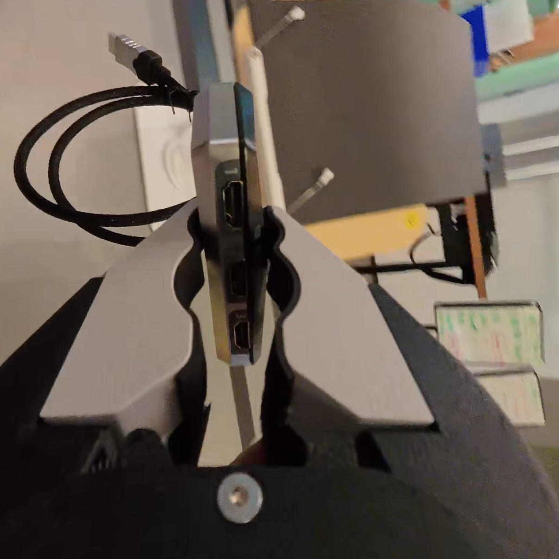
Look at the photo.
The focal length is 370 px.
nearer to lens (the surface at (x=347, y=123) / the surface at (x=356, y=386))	surface at (x=356, y=386)
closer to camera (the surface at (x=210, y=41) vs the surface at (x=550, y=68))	surface at (x=210, y=41)
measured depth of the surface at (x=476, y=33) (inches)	55.8
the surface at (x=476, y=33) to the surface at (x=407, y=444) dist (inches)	71.5
